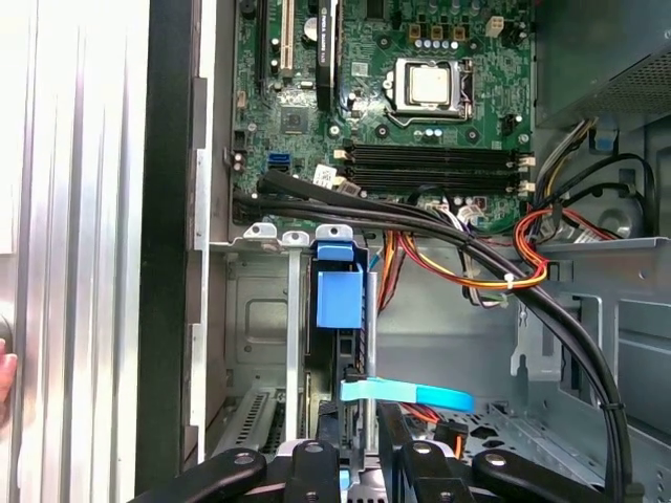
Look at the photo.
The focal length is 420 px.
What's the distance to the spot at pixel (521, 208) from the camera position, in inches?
13.4in, roughly.
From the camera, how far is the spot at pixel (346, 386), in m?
About 0.182m from the camera.
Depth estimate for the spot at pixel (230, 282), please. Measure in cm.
Depth: 34.2cm.
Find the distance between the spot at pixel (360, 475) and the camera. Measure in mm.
204mm from the camera.
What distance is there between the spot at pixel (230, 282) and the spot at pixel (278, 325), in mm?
Close to 53mm.
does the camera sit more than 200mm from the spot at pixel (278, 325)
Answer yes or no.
Yes
